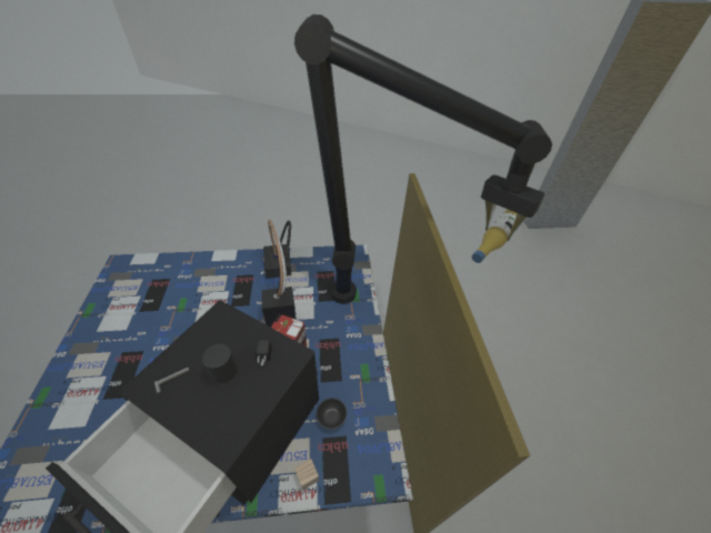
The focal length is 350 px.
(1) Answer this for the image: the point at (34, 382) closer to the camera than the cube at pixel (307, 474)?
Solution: no
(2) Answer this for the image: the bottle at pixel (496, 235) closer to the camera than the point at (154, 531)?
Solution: no
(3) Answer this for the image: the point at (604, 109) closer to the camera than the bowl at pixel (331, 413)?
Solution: no
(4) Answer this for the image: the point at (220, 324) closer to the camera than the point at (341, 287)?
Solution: yes
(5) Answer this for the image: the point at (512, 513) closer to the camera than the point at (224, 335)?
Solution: no
